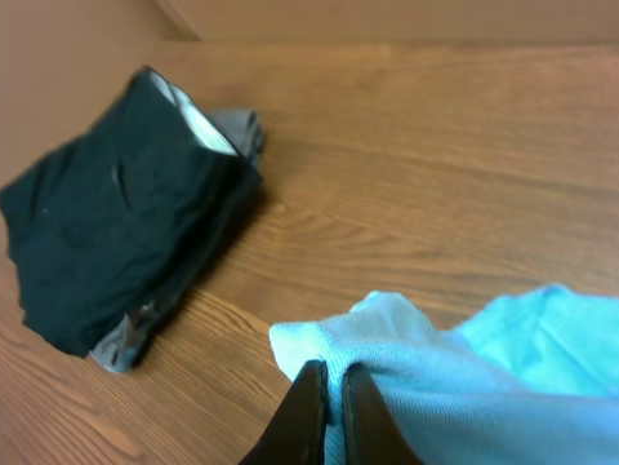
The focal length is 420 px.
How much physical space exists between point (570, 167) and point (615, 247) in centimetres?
8.2

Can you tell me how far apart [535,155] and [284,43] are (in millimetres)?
416

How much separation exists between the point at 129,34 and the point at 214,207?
513 mm

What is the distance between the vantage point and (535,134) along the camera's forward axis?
38.0 centimetres

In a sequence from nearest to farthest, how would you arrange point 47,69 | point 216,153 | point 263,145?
1. point 216,153
2. point 263,145
3. point 47,69

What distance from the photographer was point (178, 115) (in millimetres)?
455

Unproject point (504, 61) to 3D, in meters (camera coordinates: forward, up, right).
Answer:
(0.434, 0.184, 0.210)

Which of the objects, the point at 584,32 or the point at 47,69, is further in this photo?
the point at 47,69

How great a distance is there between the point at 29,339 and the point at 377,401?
634 millimetres

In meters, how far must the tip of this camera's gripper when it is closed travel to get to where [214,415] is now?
0.343

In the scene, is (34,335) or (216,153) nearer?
(216,153)

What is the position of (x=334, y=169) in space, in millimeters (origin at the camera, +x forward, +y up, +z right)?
(470, 70, 29)

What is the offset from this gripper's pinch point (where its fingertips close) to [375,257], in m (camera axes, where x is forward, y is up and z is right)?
(0.302, 0.011, 0.058)

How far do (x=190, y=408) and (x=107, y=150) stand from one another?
29.7 centimetres

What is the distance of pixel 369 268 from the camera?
0.395 meters

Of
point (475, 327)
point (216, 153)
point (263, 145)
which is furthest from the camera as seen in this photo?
point (263, 145)

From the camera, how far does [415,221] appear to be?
1.297 ft

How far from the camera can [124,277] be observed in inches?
15.63

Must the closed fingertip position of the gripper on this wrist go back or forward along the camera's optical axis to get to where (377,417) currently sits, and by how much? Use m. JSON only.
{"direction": "back", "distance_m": 0.029}

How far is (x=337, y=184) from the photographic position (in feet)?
1.507

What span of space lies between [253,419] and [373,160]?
282mm

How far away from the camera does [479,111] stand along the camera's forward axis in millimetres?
420

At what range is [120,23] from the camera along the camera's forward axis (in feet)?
2.398

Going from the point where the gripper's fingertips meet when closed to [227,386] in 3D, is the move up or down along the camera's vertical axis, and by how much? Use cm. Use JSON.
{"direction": "down", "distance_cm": 11.2}

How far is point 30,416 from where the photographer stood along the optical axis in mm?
501

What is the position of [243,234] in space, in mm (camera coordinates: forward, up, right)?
(486, -2, -75)
